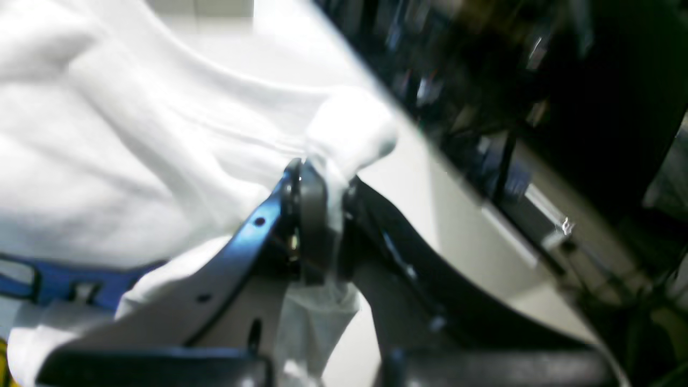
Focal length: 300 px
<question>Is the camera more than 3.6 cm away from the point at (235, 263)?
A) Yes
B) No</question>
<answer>A</answer>
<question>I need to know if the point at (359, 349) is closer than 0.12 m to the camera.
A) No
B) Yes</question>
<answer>A</answer>
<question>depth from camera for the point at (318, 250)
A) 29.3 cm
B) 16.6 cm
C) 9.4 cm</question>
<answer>C</answer>
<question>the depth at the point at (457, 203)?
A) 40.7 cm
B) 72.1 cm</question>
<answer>A</answer>
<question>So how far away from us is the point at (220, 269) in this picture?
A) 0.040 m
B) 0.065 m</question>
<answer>B</answer>
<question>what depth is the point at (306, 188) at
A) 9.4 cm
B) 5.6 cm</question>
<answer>A</answer>
